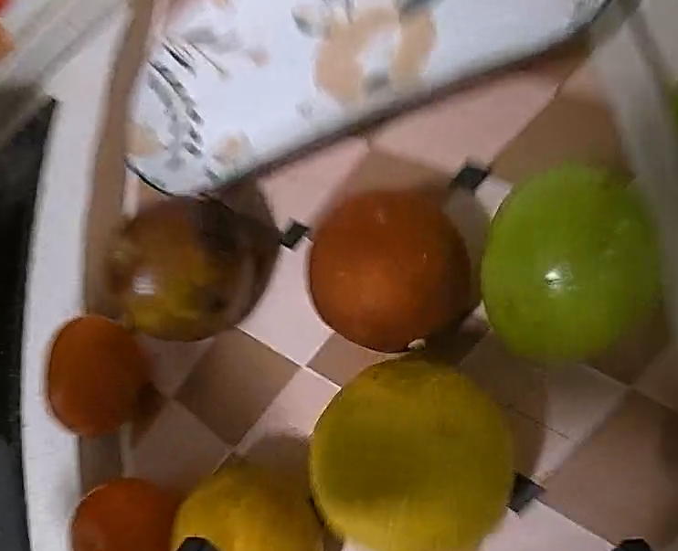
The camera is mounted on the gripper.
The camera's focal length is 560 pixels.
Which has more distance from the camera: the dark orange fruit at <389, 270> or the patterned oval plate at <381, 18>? The patterned oval plate.
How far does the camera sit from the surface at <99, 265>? 31 centimetres.
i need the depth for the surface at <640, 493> 14 centimetres.
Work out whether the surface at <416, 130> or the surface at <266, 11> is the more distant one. The surface at <266, 11>.
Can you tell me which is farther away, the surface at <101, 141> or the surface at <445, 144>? The surface at <101, 141>.
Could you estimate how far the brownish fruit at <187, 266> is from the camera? 19 centimetres.
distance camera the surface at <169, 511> 21 centimetres.
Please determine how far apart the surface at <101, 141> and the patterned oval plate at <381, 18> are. 21 centimetres.
